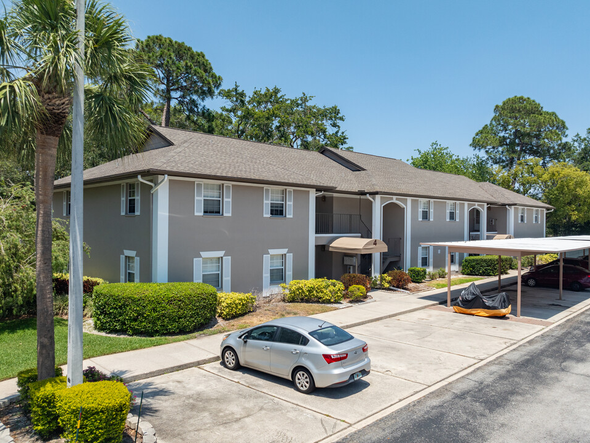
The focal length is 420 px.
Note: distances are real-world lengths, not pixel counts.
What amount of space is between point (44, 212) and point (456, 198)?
27.6 metres

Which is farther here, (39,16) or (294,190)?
(294,190)

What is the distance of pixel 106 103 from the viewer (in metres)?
8.17

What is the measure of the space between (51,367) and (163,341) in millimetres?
5332

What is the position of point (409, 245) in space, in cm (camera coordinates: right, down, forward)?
(745, 153, 2696)

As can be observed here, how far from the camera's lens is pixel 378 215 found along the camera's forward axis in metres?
24.8

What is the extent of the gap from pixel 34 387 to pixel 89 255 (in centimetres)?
1410

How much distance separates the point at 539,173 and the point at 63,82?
54919mm

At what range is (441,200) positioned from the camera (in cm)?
2969

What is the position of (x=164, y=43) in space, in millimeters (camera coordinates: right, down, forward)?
(-12595, -17130, 40835)

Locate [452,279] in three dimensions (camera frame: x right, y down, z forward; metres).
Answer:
(10.66, 3.94, 28.06)

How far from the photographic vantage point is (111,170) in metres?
20.7

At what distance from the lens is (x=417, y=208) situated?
27.8 meters

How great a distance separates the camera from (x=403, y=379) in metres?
10.3

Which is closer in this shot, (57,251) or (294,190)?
(57,251)

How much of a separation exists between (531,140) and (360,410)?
70.5 meters

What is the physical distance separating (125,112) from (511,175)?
5547cm

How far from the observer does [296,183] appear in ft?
64.8

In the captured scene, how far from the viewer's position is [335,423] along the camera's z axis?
26.1 ft

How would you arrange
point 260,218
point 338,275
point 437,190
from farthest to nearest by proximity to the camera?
point 437,190
point 338,275
point 260,218

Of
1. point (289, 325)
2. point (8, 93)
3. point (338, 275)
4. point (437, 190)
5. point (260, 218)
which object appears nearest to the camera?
point (8, 93)

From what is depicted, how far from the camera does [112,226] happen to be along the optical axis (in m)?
19.9

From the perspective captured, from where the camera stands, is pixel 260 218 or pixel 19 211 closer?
pixel 19 211
